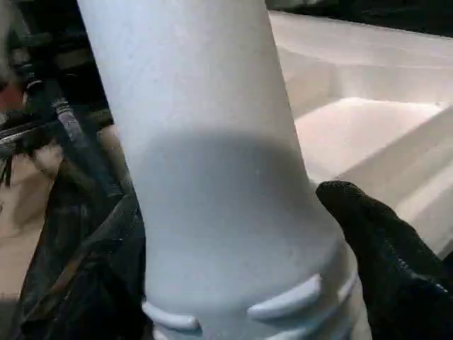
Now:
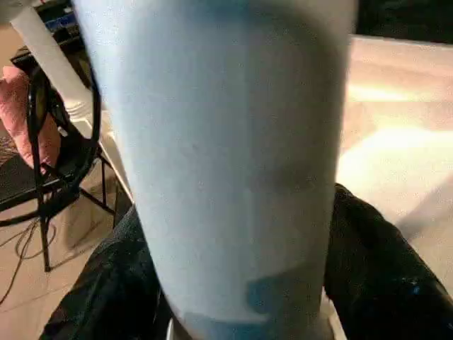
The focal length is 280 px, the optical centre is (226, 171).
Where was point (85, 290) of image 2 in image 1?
on the gripper
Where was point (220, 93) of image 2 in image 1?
out of view
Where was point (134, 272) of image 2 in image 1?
on the gripper
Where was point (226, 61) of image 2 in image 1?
out of view
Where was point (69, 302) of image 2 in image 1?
on the gripper
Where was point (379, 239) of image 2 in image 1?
on the gripper
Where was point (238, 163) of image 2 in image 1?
out of view
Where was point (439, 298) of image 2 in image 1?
on the gripper
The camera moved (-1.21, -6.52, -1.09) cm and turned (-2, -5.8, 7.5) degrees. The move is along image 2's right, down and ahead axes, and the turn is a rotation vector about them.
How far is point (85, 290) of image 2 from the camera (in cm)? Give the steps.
Same point in image 1: it moves with the camera, so can't triangulate
Estimated depth ≈ 6.0 cm
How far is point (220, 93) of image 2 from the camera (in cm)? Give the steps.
Same point in image 1: out of view, so can't triangulate
Estimated depth ≈ 4.7 cm
